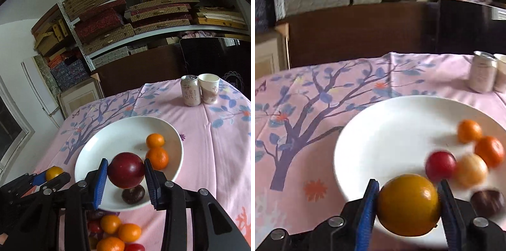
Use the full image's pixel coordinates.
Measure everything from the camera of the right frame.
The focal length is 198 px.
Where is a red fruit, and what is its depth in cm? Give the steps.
Position in the image: (440, 164)
Edges: (425, 171), (455, 160)
Size in the image = √((455 - 425)² + (171 - 160)²) = 32 px
True size ≈ 3.9 cm
Distance = focal length × true size / size in the image = 198 × 3.9 / 32 = 24.1 cm
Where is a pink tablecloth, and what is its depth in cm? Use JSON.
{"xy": [265, 165], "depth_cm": 24.9}
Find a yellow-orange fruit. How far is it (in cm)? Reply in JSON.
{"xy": [408, 205], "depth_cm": 9.9}
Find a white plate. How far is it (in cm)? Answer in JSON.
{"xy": [378, 143], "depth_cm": 28.9}
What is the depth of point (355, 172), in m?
0.242
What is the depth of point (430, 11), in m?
0.991
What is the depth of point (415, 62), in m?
0.548
